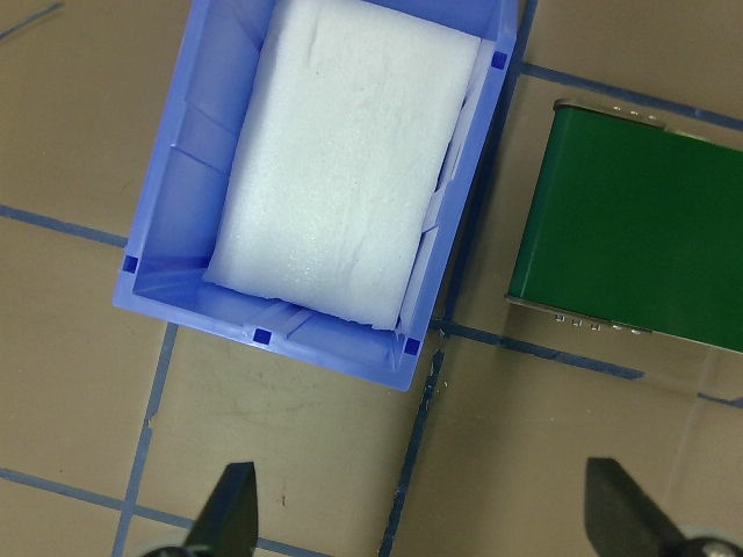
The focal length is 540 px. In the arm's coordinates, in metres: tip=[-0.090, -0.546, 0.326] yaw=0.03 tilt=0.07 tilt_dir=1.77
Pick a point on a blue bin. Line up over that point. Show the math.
Blue bin: pixel (160, 284)
Spot straight below the gripper: (397, 354)
Offset right in the picture: about -0.166 m
Offset up in the picture: about 0.047 m
Picture right, in the arm's axes = (cos(yaw), sin(yaw)) = (cos(0.03), sin(0.03)) = (1.000, 0.030)
Picture up, in the arm's axes = (-sin(yaw), cos(yaw)) = (-0.030, 1.000)
Move = offset right * picture right + offset up * picture up = -0.166 * (1.000, 0.030) + 0.047 * (-0.030, 1.000) = (-0.167, 0.042) m
Target = tip + move = (-0.090, -0.546) + (-0.167, 0.042) = (-0.257, -0.504) m
Distance to move = sqrt((-0.167)^2 + 0.042^2) = 0.172 m
Lined up before the move (within 0.02 m)? 0.172 >= 0.02, so no
